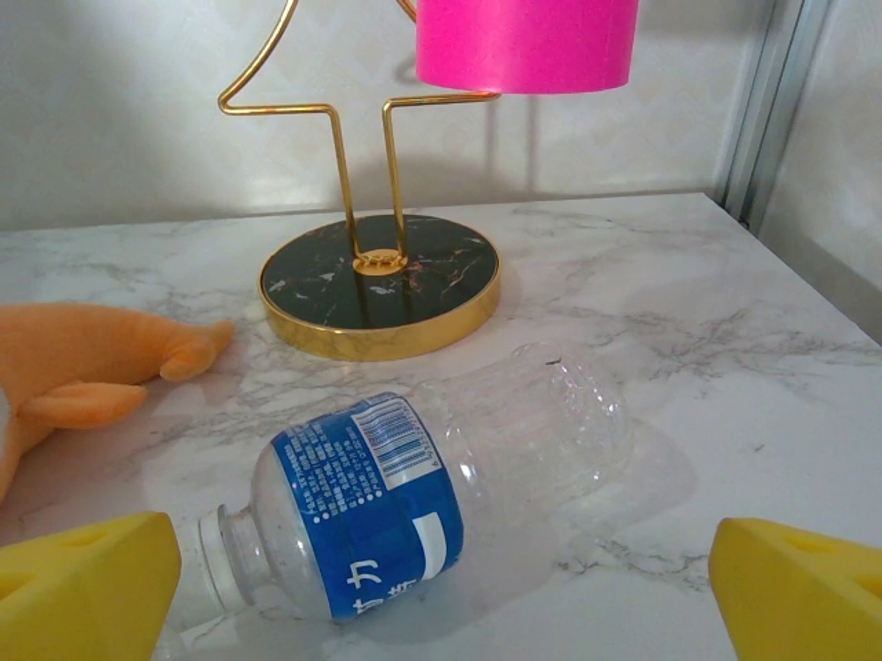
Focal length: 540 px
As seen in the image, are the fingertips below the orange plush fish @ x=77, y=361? yes
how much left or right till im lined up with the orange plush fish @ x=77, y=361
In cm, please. left: 17.1 cm
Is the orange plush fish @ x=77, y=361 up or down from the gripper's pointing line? down
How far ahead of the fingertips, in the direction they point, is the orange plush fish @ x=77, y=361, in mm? 150 mm
